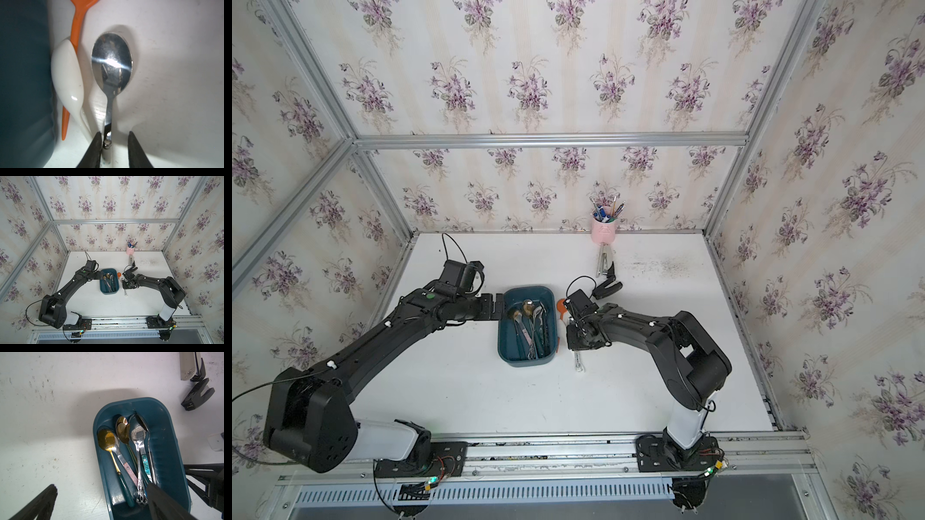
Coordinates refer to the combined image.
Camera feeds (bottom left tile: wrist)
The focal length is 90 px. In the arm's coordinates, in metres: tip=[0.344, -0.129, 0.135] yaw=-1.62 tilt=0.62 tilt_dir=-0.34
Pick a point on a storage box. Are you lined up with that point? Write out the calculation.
Storage box: at (173, 439)
Going straight down, the gripper lands at: (91, 465)
Offset right in the image ≈ 0.162 m
Offset up in the image ≈ 0.054 m
Image right, in the arm's axes = (cos(yaw), sin(yaw)) = (cos(-1.62), sin(-1.62)) = (-0.049, -0.999)
Image up, in the arm's axes = (-sin(yaw), cos(yaw)) = (0.999, -0.049)
Move = offset right · image right + offset up · image up = 0.162 · (-0.049, -0.999) + 0.054 · (0.999, -0.049) = (0.046, -0.164) m
Goal = tip + move = (0.344, -0.129) + (0.046, -0.164) = (0.390, -0.293) m
Length of the move = √(0.046² + (-0.164)²) = 0.170 m
Lined up (within 0.02 m)? 0.170 ≥ 0.02, so no
